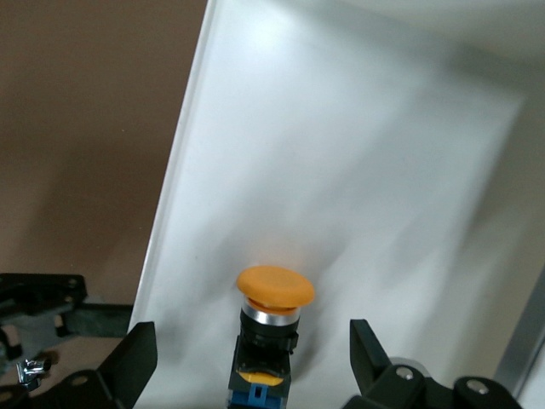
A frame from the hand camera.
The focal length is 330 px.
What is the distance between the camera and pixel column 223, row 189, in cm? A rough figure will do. It's about 20 cm away.
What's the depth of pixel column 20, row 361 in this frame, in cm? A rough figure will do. Approximately 30 cm.
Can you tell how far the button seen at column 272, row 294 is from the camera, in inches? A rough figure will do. Maybe 6 in.
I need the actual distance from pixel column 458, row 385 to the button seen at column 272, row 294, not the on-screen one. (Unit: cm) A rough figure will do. Somewhere around 9 cm.
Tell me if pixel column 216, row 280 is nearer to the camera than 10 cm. no
